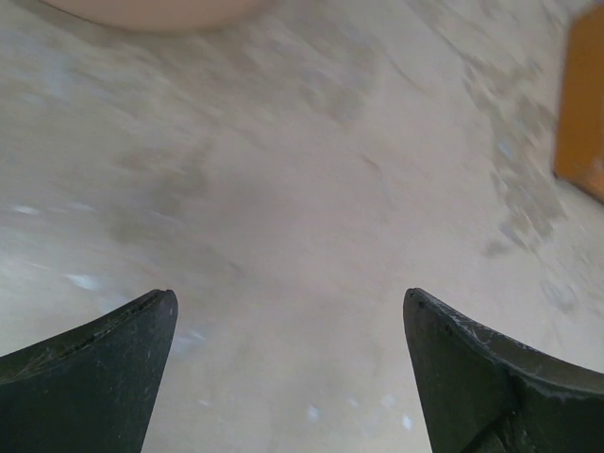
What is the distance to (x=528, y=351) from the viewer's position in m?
0.088

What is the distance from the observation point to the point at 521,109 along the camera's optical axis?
361 millimetres

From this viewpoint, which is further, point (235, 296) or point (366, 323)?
point (366, 323)

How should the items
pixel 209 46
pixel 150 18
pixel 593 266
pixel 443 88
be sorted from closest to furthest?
pixel 150 18 < pixel 209 46 < pixel 443 88 < pixel 593 266

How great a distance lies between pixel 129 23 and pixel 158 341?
6.23 inches

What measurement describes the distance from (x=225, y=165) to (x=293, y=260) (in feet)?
0.224

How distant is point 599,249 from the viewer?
0.386 meters

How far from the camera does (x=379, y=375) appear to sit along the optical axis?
258 mm

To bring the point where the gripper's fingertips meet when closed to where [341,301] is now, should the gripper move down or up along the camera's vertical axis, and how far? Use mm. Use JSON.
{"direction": "down", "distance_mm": 21}

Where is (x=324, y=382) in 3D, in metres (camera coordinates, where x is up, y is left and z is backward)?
(-0.093, -0.013, -0.240)

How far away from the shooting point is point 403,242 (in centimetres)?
28.1

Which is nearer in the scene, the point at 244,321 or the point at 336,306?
the point at 244,321

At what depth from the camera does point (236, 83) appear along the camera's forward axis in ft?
0.793

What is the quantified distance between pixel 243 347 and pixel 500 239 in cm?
22.6

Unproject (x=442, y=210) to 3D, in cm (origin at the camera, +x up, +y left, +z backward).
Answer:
(1.2, -10.4, -30.1)

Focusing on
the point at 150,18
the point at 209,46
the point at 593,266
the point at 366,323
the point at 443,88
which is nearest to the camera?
the point at 150,18

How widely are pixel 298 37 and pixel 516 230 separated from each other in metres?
0.233

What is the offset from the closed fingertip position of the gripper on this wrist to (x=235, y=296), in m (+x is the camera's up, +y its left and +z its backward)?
(-0.013, 0.032, -0.076)

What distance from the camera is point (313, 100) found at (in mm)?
264

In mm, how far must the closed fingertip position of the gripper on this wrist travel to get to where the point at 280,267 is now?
90

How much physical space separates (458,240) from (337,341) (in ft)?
0.415

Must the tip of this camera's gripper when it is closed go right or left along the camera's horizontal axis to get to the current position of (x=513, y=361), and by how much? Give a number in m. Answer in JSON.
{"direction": "right", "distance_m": 0.048}

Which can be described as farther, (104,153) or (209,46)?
(209,46)

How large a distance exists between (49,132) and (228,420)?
170mm

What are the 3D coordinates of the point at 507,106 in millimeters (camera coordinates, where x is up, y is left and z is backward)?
(105, -180, -352)

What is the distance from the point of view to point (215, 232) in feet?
0.735

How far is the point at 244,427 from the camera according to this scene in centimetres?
21.7
